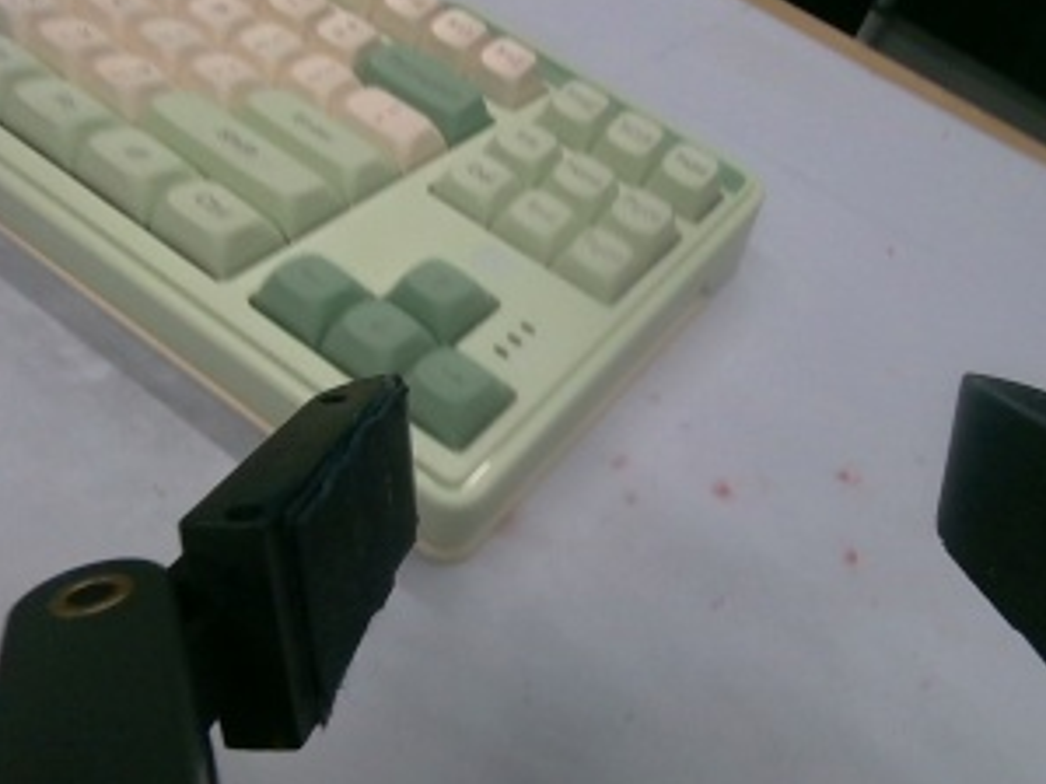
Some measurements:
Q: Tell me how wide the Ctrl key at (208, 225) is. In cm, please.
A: My estimate is 2.3 centimeters.
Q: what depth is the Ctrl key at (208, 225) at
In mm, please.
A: Roughly 161 millimeters from the viewpoint.
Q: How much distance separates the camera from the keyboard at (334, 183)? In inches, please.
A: 7.2 inches.
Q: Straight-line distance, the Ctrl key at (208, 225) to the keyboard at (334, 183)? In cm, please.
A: Roughly 3.3 centimeters in a straight line.
